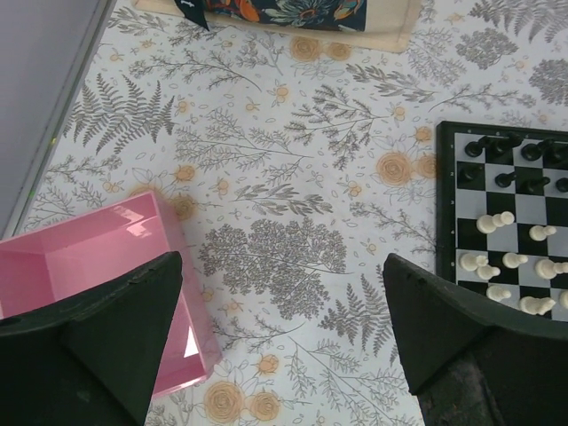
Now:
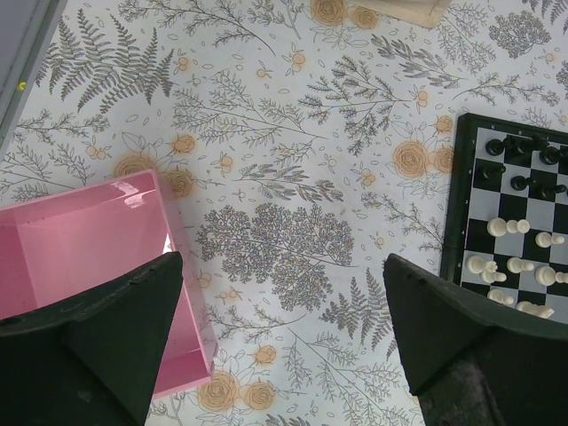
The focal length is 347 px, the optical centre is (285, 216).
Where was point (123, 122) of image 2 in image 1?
[133, 159]
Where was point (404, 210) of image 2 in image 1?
[393, 216]
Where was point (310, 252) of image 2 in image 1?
[304, 262]
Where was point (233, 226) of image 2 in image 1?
[232, 243]
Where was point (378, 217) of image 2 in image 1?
[368, 225]
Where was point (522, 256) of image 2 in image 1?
[518, 252]
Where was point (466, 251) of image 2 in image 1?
[458, 250]
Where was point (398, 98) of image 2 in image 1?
[377, 116]
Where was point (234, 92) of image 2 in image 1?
[227, 125]
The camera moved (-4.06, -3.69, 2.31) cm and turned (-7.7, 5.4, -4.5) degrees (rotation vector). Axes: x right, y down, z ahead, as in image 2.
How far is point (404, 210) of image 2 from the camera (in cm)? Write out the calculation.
Same point in image 1: (393, 216)
Lens distortion: small
Corrected for the turn = (393, 216) rotated by (7.7, -5.4, 4.5) degrees = (360, 177)
Disparity in x = 360 - 404 = -44 px
Pixels from centre = 360 - 285 = 75 px
Depth = (focal length × move right - pixels from centre × move ahead) / disparity = (347 × (-4.06) - 75 × 2.31) / (-44) = (-1408.82 - 173.25) / (-44) = -1582.07 / (-44) = 36.0 cm
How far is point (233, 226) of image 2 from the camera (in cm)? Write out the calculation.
Same point in image 1: (232, 243)
Lens distortion: small
Corrected for the turn = (232, 243) rotated by (7.7, -5.4, 4.5) degrees = (198, 191)
Disparity in x = 198 - 233 = -35 px
Pixels from centre = 198 - 285 = -87 px
Depth = (focal length × move right - pixels from centre × move ahead) / disparity = (347 × (-4.06) - (-87) × 2.31) / (-35) = (-1408.82 - (-200.97)) / (-35) = -1207.85 / (-35) = 34.5 cm
